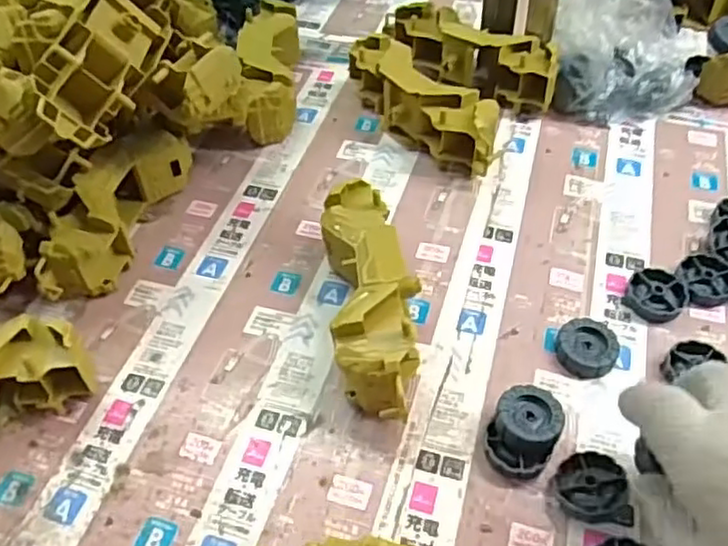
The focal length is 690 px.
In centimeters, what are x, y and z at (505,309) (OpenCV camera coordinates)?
(9.7, 2.5, 47.6)

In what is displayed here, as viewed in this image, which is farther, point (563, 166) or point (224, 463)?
point (563, 166)

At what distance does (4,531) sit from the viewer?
1.289 ft

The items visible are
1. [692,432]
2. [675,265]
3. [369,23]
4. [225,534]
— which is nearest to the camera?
[692,432]

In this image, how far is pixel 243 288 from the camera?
0.500 m

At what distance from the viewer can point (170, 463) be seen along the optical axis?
1.360 feet

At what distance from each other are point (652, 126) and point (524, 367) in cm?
28.1

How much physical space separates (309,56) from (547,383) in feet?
1.396

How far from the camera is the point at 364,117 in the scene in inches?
24.53

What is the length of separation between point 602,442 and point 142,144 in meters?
0.389

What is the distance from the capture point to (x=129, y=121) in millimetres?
556

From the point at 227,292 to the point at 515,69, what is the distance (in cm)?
30.2

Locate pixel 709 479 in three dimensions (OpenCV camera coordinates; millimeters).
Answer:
(143, 85, 287)

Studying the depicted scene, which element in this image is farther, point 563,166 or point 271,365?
point 563,166

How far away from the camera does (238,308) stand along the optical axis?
0.488 meters

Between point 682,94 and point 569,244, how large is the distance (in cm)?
19.3

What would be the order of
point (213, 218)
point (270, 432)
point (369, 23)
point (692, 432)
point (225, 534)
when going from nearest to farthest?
point (692, 432)
point (225, 534)
point (270, 432)
point (213, 218)
point (369, 23)

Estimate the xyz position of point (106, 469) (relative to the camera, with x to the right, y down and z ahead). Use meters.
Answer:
(-0.153, 0.117, 0.413)

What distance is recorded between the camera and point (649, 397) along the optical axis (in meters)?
0.335

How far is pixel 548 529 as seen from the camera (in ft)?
1.251

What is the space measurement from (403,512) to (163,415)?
0.530 ft

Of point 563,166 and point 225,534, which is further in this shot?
point 563,166

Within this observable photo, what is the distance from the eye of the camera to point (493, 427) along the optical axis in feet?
1.330
